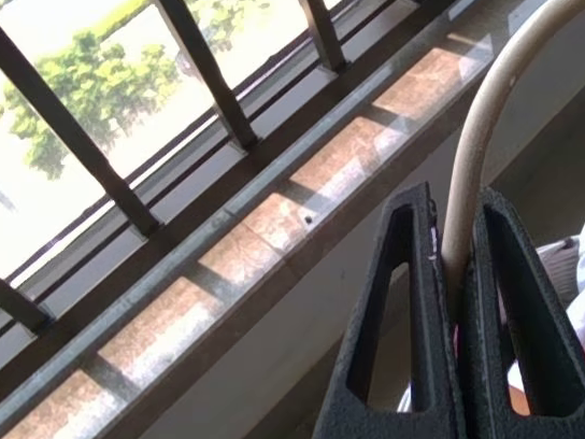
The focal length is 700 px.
Input: From this vantage point, how far off is pixel column 160, row 240?
Options: 33.5 centimeters | 70.6 centimeters | 148.5 centimeters | 312.6 centimeters
Output: 70.6 centimeters
Input: In this picture, how far from the camera is pixel column 322, row 330?
Options: 12.9 centimeters | 43.4 centimeters | 79.6 centimeters | 23.7 centimeters
Output: 79.6 centimeters
Input: Can you tell how far pixel column 444, row 123 is from the camera?
Options: 77.0 centimeters | 49.8 centimeters
Output: 77.0 centimeters
Input: How much is the distance from pixel column 444, row 123 to pixel column 160, row 240?
Options: 33.0 centimeters | 312.3 centimeters | 69.8 centimeters | 147.6 centimeters
Output: 33.0 centimeters
Input: What's the camera depth reading for pixel column 314, row 293?
Options: 114.4 centimeters | 75.8 centimeters | 50.3 centimeters | 172.7 centimeters
Output: 75.8 centimeters
